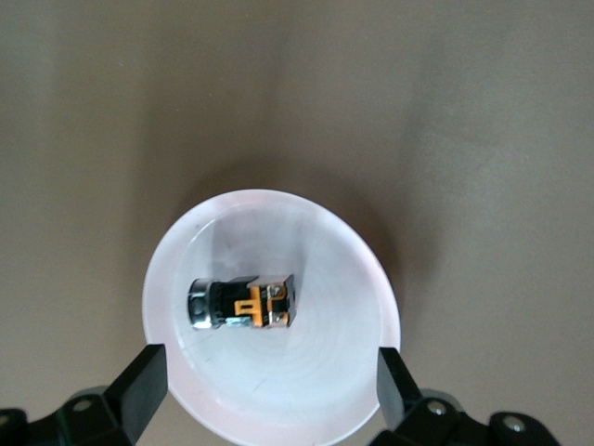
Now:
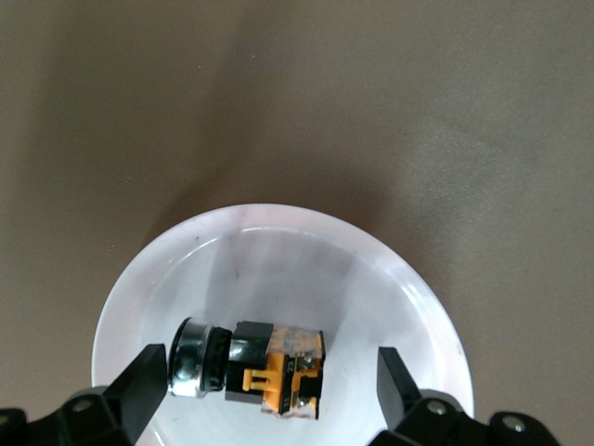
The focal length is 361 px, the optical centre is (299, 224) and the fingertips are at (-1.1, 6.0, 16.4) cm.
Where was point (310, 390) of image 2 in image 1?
[280, 308]
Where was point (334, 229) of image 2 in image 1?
[284, 201]
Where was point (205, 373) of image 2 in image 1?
[212, 310]
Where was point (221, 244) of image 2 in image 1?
[214, 227]
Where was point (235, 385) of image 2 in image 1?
[230, 313]
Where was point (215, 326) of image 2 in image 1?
[214, 281]
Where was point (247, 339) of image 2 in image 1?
[235, 283]
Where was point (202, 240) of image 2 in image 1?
[201, 226]
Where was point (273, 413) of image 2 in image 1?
[259, 327]
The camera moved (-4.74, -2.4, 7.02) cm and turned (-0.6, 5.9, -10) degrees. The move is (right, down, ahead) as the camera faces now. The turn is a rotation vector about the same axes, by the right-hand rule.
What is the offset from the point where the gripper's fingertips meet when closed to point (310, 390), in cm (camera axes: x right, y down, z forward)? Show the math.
In image 1: (280, 308)
Lens distortion: small
Without the rotation = (280, 308) rotated by (0.6, -5.9, 10) degrees = (228, 297)
Parallax in y = 297 - 390 = -93 px
Pixels from centre = 297 - 224 = 73 px
Depth = (focal length * move down - pixels from centre * move ahead) / parallax = (361 * (-2.4) - 73 * 7.02) / (-93) = (-866.4 - 512.46) / (-93) = -1378.86 / (-93) = 14.8 cm
Right of the camera = (x - centre x) * depth / focal length = (310 - 299) * 14.8 / 361 = 0.5 cm
Down from the camera = (y - centre y) * depth / focal length = (390 - 224) * 14.8 / 361 = 6.8 cm
From the fingertips = (right, down, depth) - fingertips = (0.5, 6.8, 14.8) - (-1.1, 6.0, 16.4) = (1.6, 0.8, -1.6) cm
Between the fingers? yes
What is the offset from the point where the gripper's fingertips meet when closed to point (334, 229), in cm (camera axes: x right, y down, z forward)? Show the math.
In image 1: (284, 201)
Lens distortion: small
Without the rotation = (284, 201) rotated by (0.6, -5.9, 10) degrees = (251, 191)
Parallax in x = 251 - 334 = -83 px
Pixels from centre = 251 - 299 = -48 px
Depth = (focal length * move right - pixels from centre * move ahead) / parallax = (361 * (-4.74) - (-48) * 7.02) / (-83) = (-1711.14 - (-336.96)) / (-83) = -1374.18 / (-83) = 16.6 cm
Right of the camera = (x - centre x) * depth / focal length = (334 - 299) * 16.6 / 361 = 1.6 cm
Down from the camera = (y - centre y) * depth / focal length = (229 - 224) * 16.6 / 361 = 0.2 cm
From the fingertips = (right, down, depth) - fingertips = (1.6, 0.2, 16.6) - (-1.1, 6.0, 16.4) = (2.7, -5.8, 0.2) cm
Between the fingers? no
